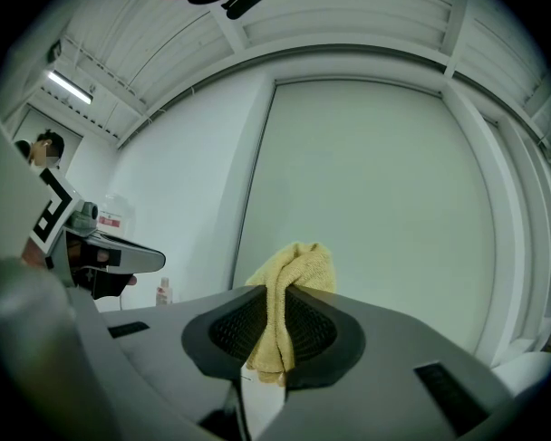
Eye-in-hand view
Ranking the surface at (350, 139) and the surface at (175, 287) by depth, the farther comes out as the surface at (350, 139).
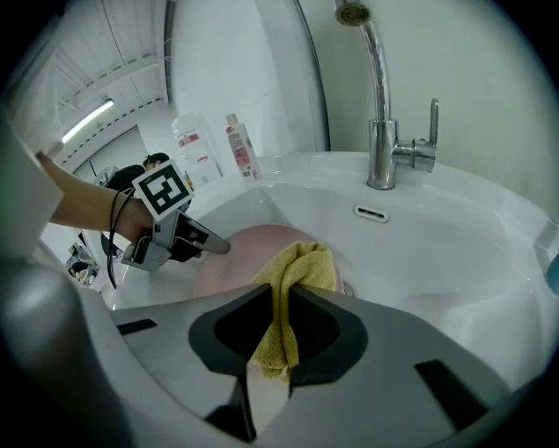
Ranking the surface at (360, 119) and the surface at (364, 306) by depth, the farther comes out as the surface at (360, 119).
